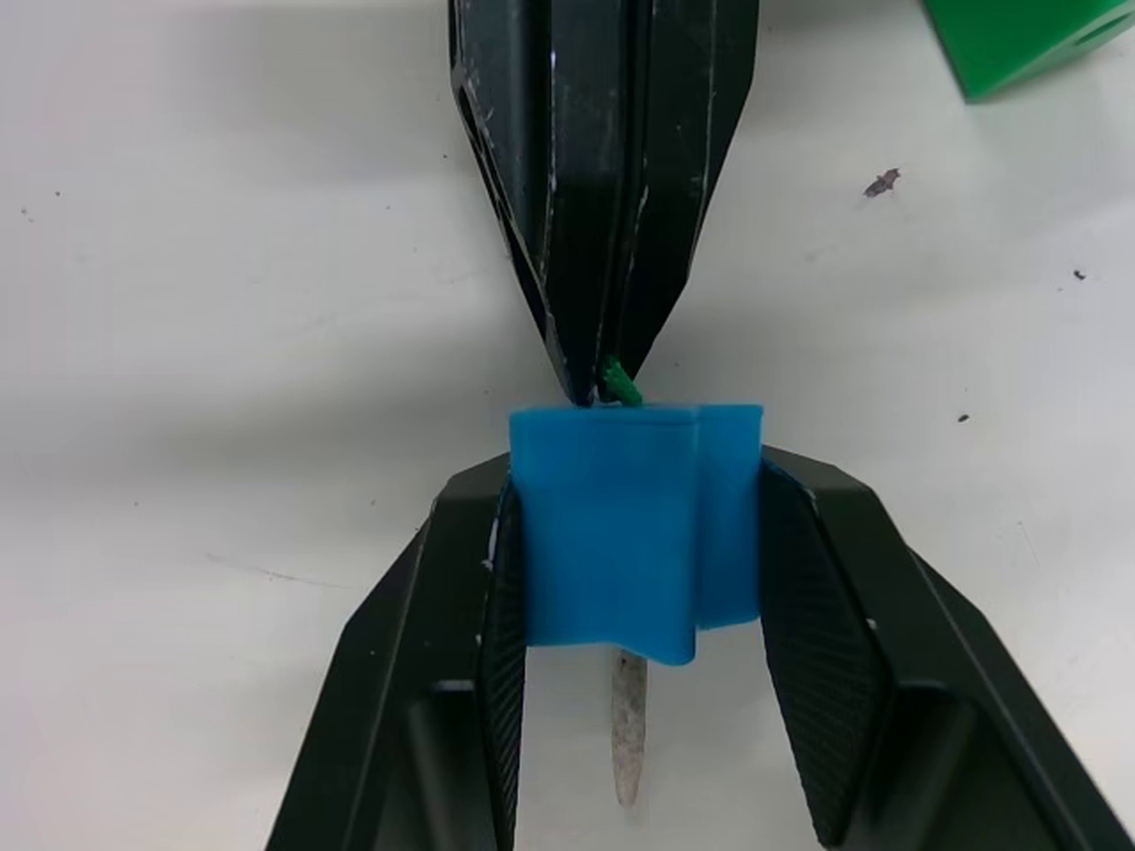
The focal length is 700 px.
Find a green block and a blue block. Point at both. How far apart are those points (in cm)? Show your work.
Green block: pixel (999, 43), depth ~ 11.0 cm
Blue block: pixel (635, 495), depth ~ 8.0 cm
Gap across the image ~ 9.2 cm
Depth gap = 11.0 - 8.0 = 3.0 cm
Total distance = sqrt(gap across the image**2 + depth gap**2) = sqrt(9.2**2 + 3.0**2) = 9.7 cm
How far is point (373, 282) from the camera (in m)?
0.103
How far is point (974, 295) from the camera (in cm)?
11.9
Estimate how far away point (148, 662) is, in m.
0.095
